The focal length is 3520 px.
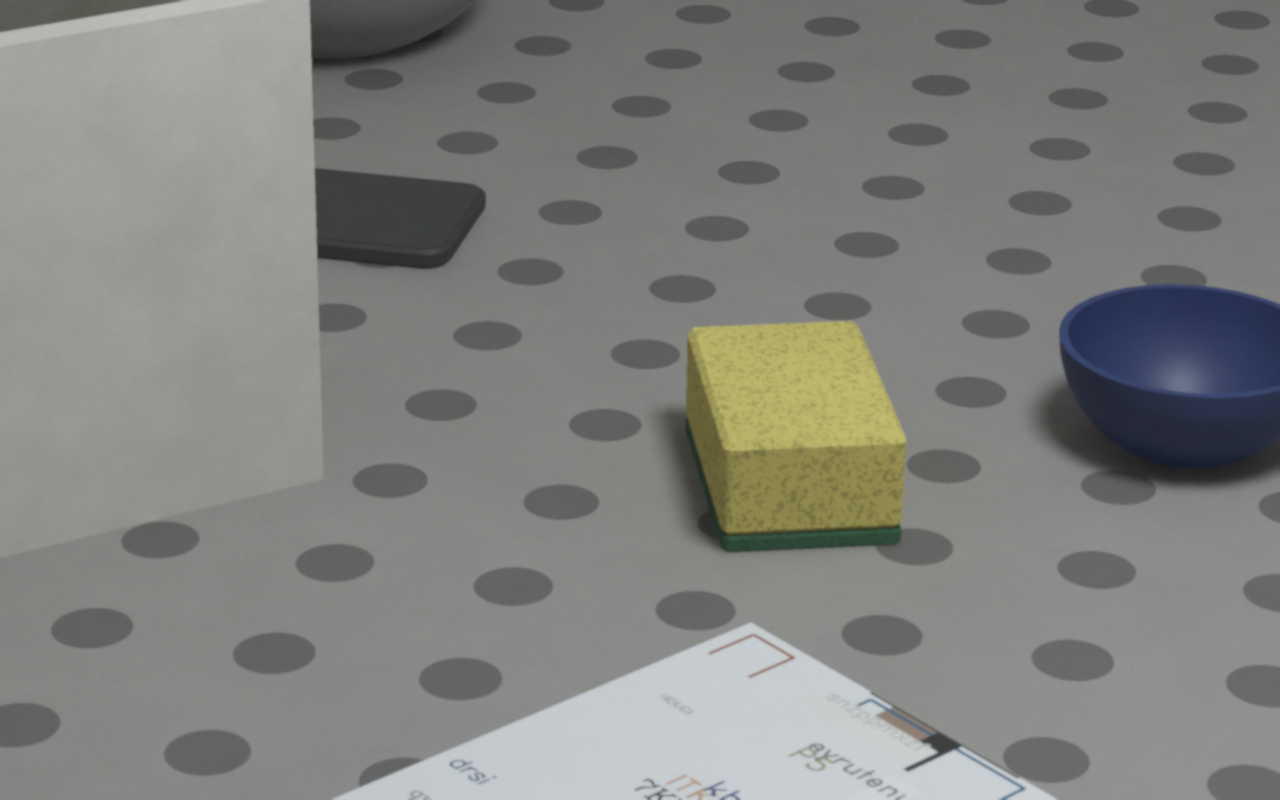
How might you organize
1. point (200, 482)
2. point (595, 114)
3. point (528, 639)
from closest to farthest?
point (528, 639), point (200, 482), point (595, 114)

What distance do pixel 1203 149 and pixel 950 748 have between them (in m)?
0.57

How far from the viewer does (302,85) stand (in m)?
1.10

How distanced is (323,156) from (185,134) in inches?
13.04

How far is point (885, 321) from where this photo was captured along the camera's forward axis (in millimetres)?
1286

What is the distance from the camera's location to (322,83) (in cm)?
149.4

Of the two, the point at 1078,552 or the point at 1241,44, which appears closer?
the point at 1078,552

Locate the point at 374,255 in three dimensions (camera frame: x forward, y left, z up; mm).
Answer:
(1322, 100, 54)

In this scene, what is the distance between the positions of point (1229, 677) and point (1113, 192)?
377mm

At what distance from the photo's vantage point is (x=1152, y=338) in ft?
4.02

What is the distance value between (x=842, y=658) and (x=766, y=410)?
3.95 inches

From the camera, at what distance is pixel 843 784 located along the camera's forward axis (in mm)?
909

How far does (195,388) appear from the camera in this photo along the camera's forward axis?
3.702 feet

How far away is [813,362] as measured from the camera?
1.16m

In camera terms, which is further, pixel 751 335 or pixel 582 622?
pixel 751 335

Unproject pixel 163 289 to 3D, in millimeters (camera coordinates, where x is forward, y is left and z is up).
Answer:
(1108, 150, 35)

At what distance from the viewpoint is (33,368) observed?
3.594 feet
